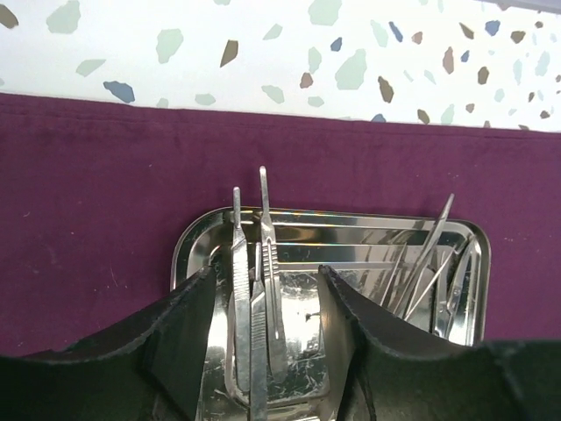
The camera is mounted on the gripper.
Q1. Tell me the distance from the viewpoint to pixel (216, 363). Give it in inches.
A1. 8.1in.

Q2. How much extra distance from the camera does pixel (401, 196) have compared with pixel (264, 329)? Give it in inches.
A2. 1.5in.

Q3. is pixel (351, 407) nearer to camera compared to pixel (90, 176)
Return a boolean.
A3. True

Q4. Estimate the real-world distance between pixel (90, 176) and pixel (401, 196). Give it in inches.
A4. 8.0in.

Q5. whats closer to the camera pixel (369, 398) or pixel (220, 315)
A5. Pixel (369, 398).

